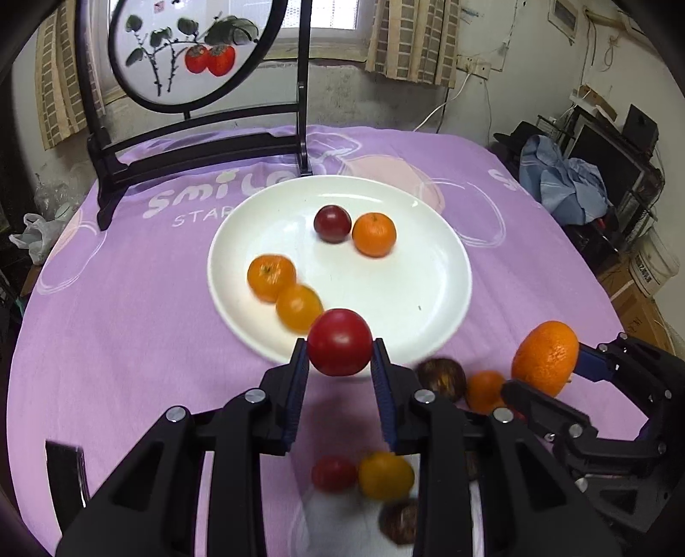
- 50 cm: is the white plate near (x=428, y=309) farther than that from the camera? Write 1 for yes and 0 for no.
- 0
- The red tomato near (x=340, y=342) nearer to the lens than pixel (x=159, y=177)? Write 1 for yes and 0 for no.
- 1
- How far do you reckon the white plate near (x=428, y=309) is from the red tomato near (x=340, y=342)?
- ~15.4 cm.
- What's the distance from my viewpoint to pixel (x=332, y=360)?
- ~10.5 cm.
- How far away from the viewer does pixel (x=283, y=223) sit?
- ~29.0 cm.
